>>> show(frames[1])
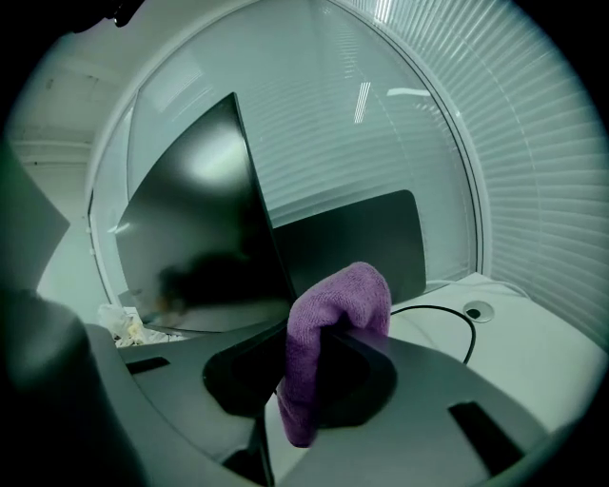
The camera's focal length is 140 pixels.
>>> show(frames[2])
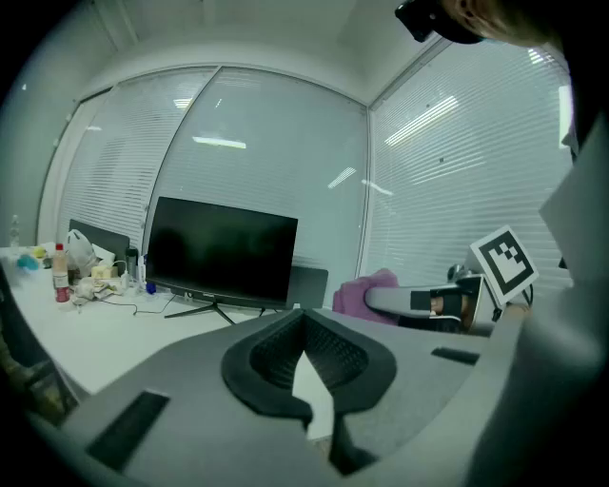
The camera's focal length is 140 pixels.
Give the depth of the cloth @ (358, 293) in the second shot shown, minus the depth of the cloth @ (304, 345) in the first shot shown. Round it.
10 cm
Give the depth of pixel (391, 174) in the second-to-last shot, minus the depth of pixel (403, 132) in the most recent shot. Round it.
-40 cm
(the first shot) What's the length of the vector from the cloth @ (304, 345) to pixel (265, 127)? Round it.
42 cm
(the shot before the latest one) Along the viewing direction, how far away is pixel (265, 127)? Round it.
29 cm
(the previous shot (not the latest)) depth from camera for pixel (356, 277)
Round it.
9 cm
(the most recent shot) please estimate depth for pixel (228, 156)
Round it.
65 cm
